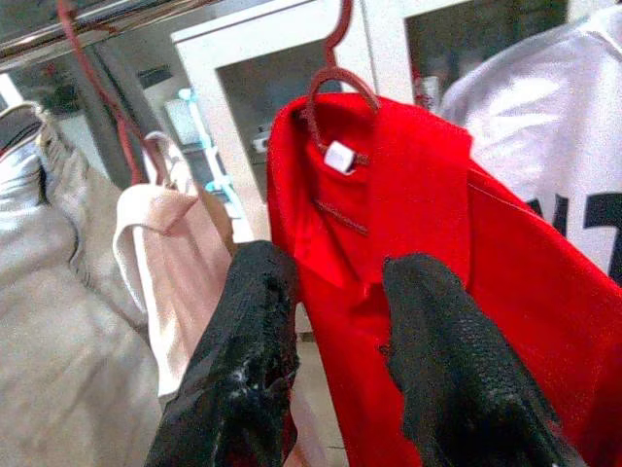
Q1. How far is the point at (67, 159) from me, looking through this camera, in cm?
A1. Depth: 38.1 centimetres.

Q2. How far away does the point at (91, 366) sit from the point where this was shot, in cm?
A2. 37.6 centimetres from the camera.

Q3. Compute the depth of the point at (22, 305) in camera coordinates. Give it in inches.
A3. Its depth is about 13.0 inches.

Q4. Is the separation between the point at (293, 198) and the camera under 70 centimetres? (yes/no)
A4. yes

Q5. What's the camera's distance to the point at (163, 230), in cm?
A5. Around 26.4 centimetres.

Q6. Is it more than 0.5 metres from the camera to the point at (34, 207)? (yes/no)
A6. no

